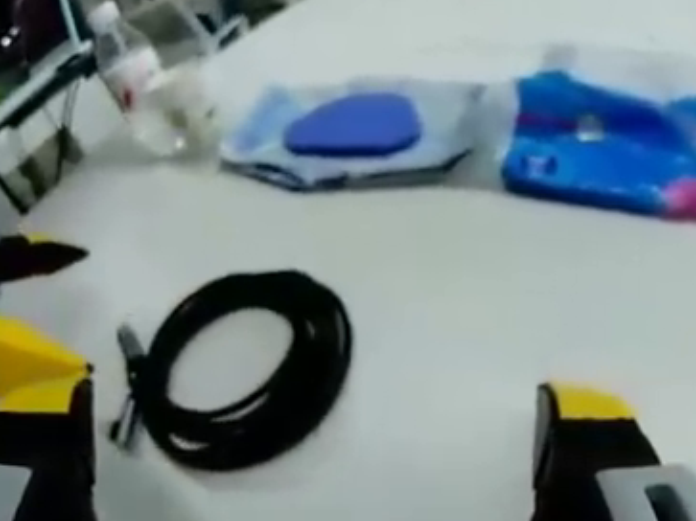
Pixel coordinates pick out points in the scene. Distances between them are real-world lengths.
The distance of the spot at pixel (390, 136) from the spot at pixel (574, 18) is about 12.2 in.
From where the picture was taken, the spot at pixel (390, 136) is about 10.3 in away.
A straight line from the spot at pixel (405, 251) to the spot at pixel (451, 8) would be 17.4 in long.
The distance between the camera and the spot at pixel (645, 127) comes out to 7.1 in.
